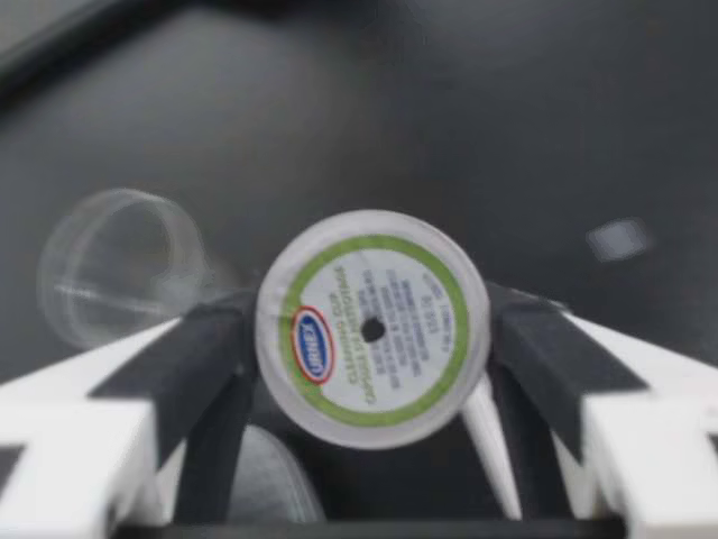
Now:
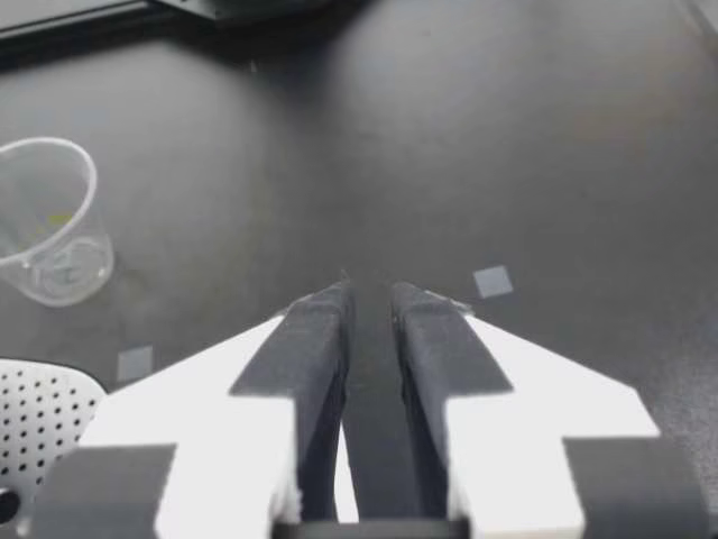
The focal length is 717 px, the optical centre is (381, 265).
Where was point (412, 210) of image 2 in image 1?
[515, 167]
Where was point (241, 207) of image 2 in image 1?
[334, 198]
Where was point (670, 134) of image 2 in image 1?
out of view
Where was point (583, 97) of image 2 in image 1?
out of view
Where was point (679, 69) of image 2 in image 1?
out of view
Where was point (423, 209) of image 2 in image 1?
[527, 163]
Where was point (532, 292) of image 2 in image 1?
[668, 245]
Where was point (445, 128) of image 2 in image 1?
[534, 52]
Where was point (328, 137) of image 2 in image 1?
[405, 93]
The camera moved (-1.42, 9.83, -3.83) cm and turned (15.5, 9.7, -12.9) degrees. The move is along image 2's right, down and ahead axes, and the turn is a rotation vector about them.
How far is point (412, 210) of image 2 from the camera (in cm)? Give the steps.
In image 1: (515, 167)
Lens distortion: small
Corrected for the turn = (515, 167) rotated by (-15.5, -9.7, 12.9) degrees = (389, 379)
Shift in y = 379 - 210 = 169 px
Pixels from centre = 379 - 265 = 114 px
Depth = (focal length * move down - pixels from centre * move ahead) / shift = (717 * 9.83 - 114 * (-3.83)) / 169 = (7048.11 - (-436.62)) / 169 = 7484.73 / 169 = 44.3 cm
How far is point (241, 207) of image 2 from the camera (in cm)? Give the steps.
In image 1: (334, 198)
Lens distortion: small
Corrected for the turn = (334, 198) rotated by (-15.5, -9.7, 12.9) degrees = (203, 370)
Shift in y = 370 - 207 = 163 px
Pixels from centre = 370 - 265 = 105 px
Depth = (focal length * move down - pixels from centre * move ahead) / shift = (717 * 9.83 - 105 * (-3.83)) / 163 = (7048.11 - (-402.15)) / 163 = 7450.26 / 163 = 45.7 cm
